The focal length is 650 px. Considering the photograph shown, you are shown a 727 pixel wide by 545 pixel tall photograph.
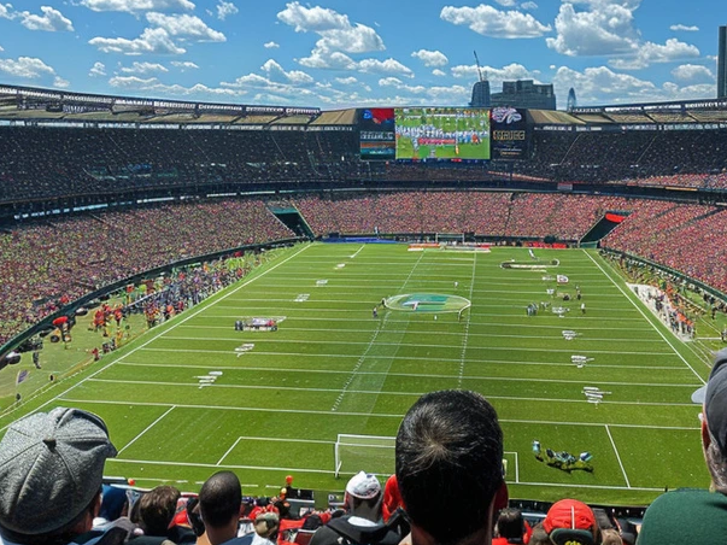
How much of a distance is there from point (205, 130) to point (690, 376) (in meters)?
62.9

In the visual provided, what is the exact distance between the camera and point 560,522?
5.06 meters

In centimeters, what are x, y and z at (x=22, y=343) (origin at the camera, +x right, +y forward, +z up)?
(-1593, 3387, -315)

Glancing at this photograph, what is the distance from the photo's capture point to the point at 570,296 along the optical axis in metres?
40.7

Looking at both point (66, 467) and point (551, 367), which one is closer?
point (66, 467)

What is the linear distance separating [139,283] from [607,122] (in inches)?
2117

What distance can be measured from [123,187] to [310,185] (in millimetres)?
19698

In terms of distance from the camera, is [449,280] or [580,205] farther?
[580,205]

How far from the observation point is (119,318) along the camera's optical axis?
38.3 metres

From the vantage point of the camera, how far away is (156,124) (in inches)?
2919

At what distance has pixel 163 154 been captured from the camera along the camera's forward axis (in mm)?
70760

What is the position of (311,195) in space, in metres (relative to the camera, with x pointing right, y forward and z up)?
(-5.28, 71.69, 8.49)

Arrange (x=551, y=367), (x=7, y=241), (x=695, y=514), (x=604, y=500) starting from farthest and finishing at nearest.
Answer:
(x=7, y=241)
(x=551, y=367)
(x=604, y=500)
(x=695, y=514)

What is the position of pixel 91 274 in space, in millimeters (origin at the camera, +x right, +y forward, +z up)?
(-17107, 44616, 110)

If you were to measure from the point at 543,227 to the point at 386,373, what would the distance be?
37.2 metres

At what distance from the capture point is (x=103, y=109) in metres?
58.0

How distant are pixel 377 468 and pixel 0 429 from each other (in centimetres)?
1387

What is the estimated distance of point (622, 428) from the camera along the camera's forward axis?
23.7 meters

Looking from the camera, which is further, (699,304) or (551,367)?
(699,304)

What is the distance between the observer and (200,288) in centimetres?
4438

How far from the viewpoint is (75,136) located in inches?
2649

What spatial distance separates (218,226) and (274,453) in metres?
39.2

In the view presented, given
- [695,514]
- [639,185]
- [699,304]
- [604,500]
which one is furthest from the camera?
[639,185]
